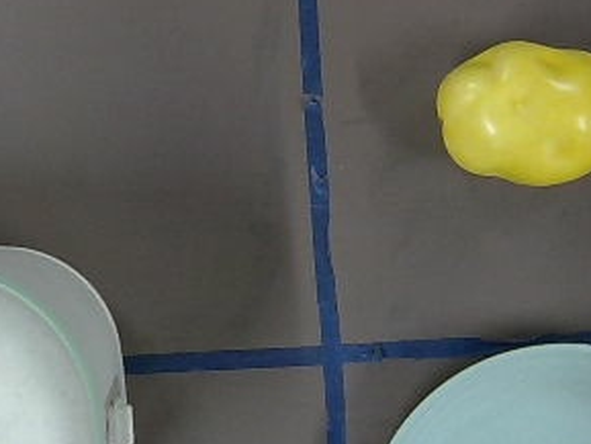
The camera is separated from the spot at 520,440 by 51.1 cm.
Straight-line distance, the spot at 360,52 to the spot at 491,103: 8.0 cm.
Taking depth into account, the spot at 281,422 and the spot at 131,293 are 10.3 cm apart.
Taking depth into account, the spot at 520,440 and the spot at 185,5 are 28.5 cm apart.
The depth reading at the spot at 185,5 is 49.5 cm.
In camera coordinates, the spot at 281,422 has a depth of 51.1 cm.
